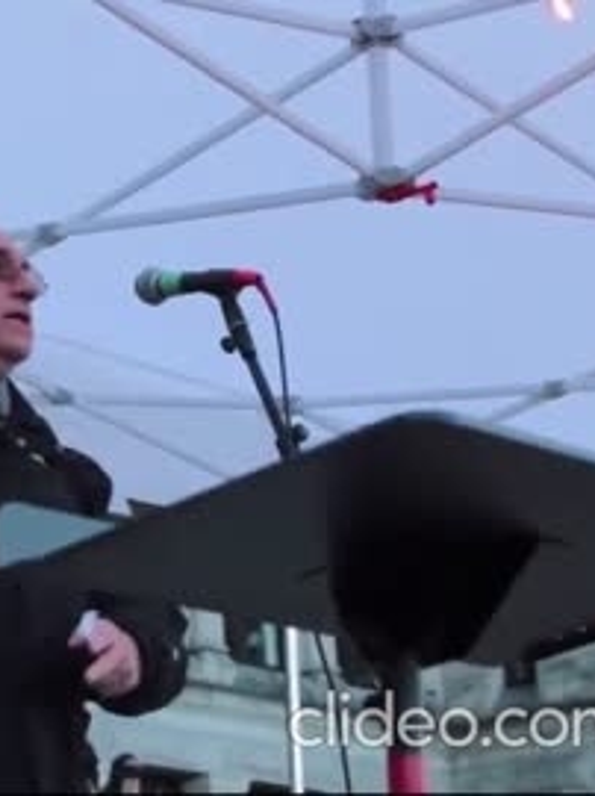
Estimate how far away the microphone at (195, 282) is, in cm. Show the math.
Opposite edges: (133, 283), (261, 283)
True span across the view ≈ 18.0 cm
Span in the image = 261 - 133 = 128 px
Focal length ≈ 2290 px
Distance = focal length · true span / span in the image = 2290 · 18.0 / 128 = 322.0 cm
